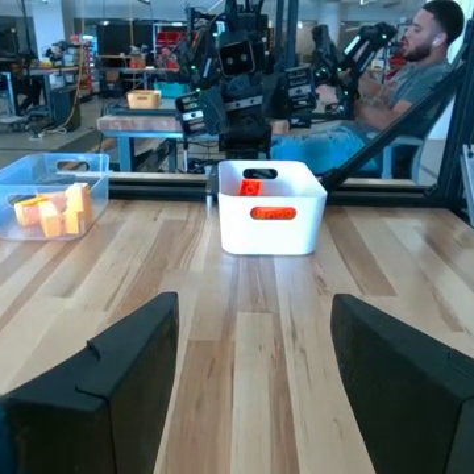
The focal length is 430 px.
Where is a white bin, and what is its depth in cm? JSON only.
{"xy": [281, 236], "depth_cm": 55.1}
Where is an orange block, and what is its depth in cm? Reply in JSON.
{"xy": [252, 184], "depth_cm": 69.3}
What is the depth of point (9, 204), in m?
0.57
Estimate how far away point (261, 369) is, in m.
0.36
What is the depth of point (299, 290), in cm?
48.3
